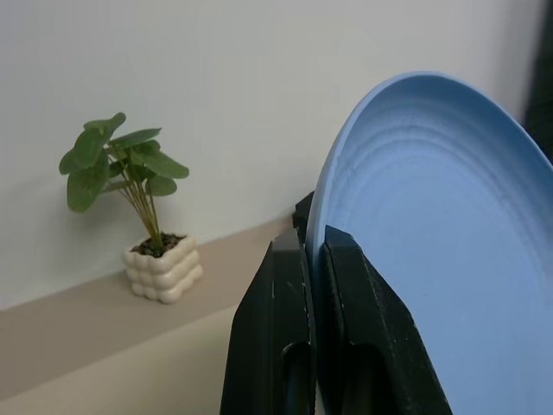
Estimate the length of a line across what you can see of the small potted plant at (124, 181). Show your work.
Real size ≈ 28.6 cm
Edge pixels: (84, 128), (198, 278)
Size in the image = √((198 − 84)² + (278 − 128)²) = 188 px
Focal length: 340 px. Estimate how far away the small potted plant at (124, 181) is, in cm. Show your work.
Distance from the camera = focal length × real size ÷ size in the image = 340 × 28.6 ÷ 188 = 51.7 cm
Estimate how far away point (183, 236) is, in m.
0.568
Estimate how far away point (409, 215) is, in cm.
14.6
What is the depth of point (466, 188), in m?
0.174
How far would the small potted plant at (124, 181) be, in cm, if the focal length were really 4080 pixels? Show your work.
Distance from the camera = focal length × real size ÷ size in the image = 4080 × 28.6 ÷ 188 = 620.7 cm
